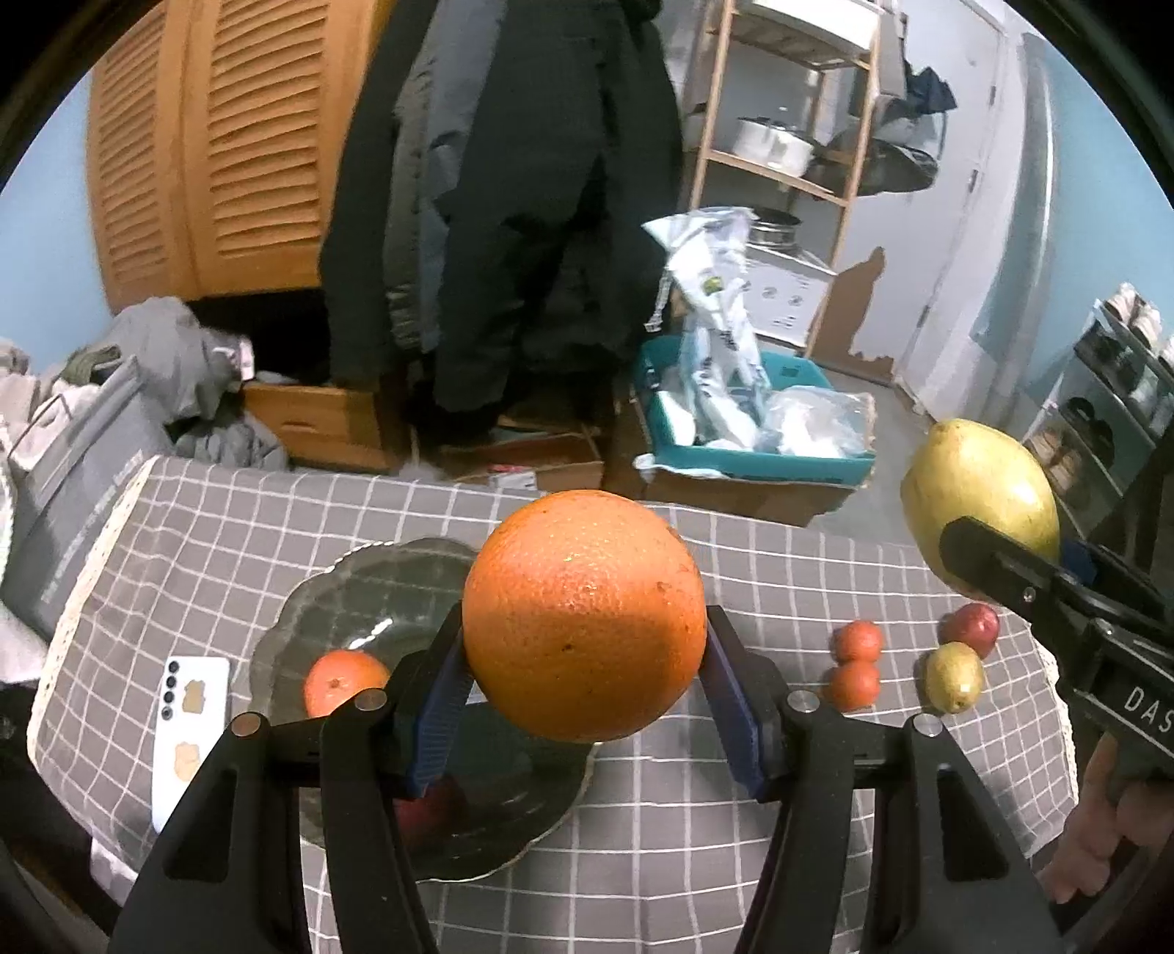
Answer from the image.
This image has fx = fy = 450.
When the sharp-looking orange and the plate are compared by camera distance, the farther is the plate.
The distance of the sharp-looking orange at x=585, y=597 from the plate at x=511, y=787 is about 239mm.
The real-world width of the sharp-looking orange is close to 53mm.
